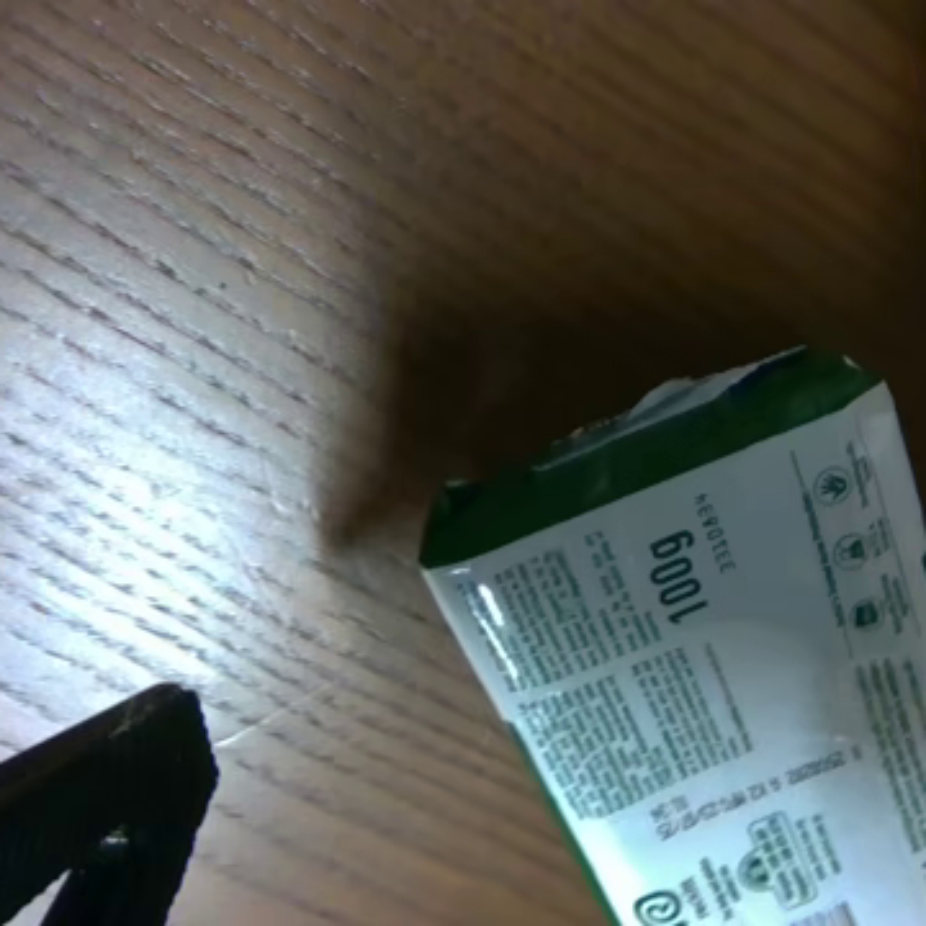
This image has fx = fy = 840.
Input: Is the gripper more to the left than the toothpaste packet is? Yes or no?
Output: yes
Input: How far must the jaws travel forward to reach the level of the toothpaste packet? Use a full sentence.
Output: The approach-axis offset between the TCP and the toothpaste packet is 0.01 m.
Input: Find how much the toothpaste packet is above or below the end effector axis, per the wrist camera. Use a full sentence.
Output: On the wrist cam picture, the toothpaste packet is away from where the fingers aim, vertically, by 0.02 m up.
